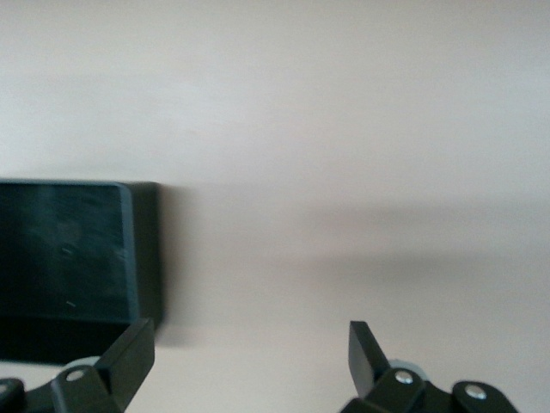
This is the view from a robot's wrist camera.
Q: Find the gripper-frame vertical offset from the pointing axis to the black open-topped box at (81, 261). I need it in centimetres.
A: 6.1cm down.
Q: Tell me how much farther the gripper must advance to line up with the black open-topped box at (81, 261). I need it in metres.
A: 0.333m.
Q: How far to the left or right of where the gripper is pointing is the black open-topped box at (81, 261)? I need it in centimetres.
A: 28.3cm left.
